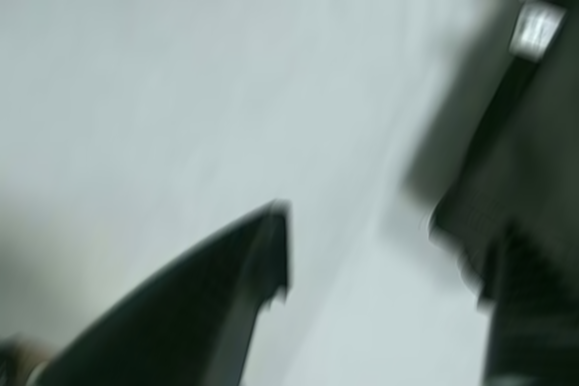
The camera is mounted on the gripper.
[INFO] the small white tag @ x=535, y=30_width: 1.4 centimetres
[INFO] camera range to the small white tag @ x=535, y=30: 21.1 centimetres
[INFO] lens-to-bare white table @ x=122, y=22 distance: 21.8 centimetres
